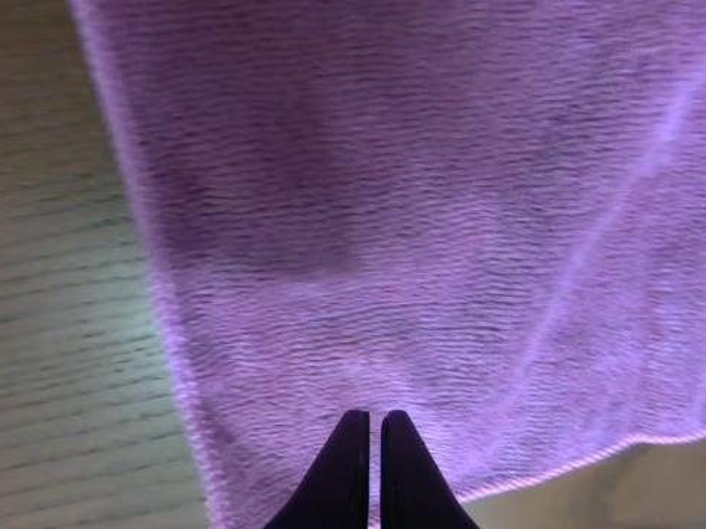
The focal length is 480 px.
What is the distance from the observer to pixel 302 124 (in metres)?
0.114

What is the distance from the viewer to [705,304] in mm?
151

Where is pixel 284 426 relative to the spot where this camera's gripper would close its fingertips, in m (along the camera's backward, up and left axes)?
(-0.039, -0.012, 0.022)

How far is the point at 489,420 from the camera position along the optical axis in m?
0.148

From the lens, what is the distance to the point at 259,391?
13.0 cm

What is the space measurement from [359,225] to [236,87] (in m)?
0.044

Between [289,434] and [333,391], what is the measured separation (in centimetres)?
1.7

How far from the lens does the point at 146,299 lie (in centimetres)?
12.2

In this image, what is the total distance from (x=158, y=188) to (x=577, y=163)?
109 millimetres

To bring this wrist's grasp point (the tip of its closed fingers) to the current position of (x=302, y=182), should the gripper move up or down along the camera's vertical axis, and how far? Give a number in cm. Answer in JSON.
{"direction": "up", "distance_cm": 5.4}

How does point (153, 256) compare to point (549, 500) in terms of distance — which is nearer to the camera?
point (153, 256)

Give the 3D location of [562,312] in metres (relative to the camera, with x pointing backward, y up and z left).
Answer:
(-0.141, -0.014, -0.063)

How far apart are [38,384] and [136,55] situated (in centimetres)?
8.5

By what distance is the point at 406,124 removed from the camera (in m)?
0.118

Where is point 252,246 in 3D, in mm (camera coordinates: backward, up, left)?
(-121, 5, 25)

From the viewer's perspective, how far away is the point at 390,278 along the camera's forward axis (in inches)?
5.12

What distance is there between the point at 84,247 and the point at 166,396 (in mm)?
45

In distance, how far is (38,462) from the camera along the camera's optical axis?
0.428 feet

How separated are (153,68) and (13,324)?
0.231 feet

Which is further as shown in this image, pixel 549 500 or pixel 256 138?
pixel 549 500

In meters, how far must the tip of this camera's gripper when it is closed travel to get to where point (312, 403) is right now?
0.042

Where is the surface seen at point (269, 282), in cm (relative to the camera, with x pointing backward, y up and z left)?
(-12.5, -0.5, 2.1)

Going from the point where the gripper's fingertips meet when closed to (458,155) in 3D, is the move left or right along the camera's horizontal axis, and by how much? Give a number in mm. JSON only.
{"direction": "right", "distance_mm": 24}

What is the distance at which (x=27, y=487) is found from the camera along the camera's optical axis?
13.2cm
